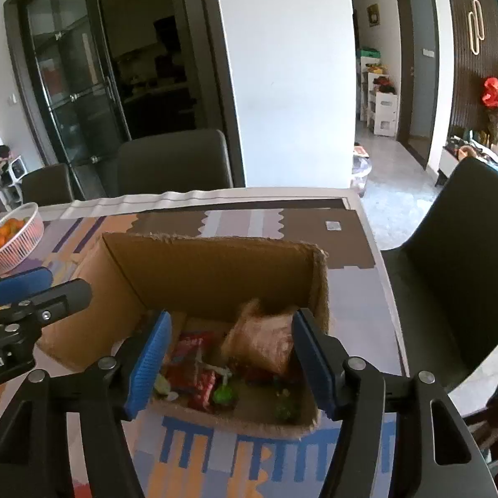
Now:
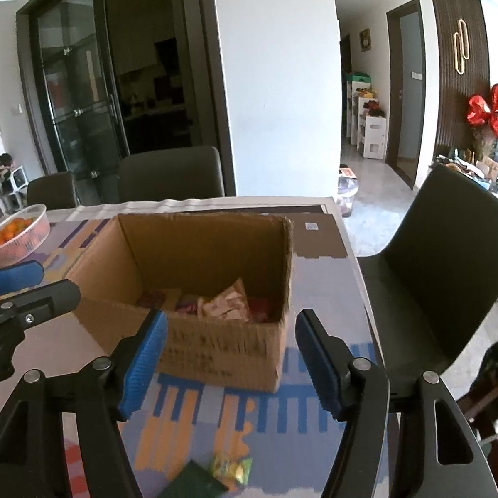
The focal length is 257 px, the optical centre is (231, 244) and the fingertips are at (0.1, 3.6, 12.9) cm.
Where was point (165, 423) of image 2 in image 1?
[174, 469]
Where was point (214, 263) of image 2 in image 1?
[224, 289]
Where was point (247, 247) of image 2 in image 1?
[265, 275]
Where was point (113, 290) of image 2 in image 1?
[106, 315]
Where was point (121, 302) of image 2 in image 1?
[116, 330]
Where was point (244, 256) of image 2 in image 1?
[262, 283]
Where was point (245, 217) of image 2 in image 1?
[262, 243]
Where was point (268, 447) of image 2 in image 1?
[283, 495]
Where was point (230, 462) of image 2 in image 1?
out of view
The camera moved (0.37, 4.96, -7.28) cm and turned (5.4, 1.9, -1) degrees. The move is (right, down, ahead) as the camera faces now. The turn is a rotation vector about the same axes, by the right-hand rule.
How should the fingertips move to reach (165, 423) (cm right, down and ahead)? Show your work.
In image 1: (174, 469)
Lens distortion: too large to triangulate
Depth by eye ~ 23.7 cm
Right of the camera ~ -7.6 cm
Down from the camera ~ 20.7 cm
From the fingertips = (right, down, depth) - fingertips = (-7.6, 20.7, 23.7) - (0.1, 3.6, 12.9) = (-7.7, 17.1, 10.8) cm
Would the fingertips close on that exact spot? no
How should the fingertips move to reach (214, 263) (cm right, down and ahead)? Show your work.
In image 1: (224, 289)
Lens distortion: small
Corrected for the turn = (224, 289) rotated by (-5.4, -1.9, 1) degrees = (214, 314)
Shift in y = 314 - 263 = 51 px
Pixels from centre = 314 - 244 = 70 px
Depth = (focal length * move down - pixels from centre * move ahead) / shift = (257 * 4.96 - 70 * (-7.28)) / 51 = (1274.72 - (-509.6)) / 51 = 1784.32 / 51 = 35.0 cm
Right of the camera = (x - centre x) * depth / focal length = (214 - 231) * 35.0 / 257 = -2.3 cm
Down from the camera = (y - centre y) * depth / focal length = (263 - 244) * 35.0 / 257 = 2.6 cm
From the fingertips = (right, down, depth) - fingertips = (-2.3, 2.6, 35.0) - (0.1, 3.6, 12.9) = (-2.4, -1.0, 22.1) cm
Would the fingertips close on that exact spot? no
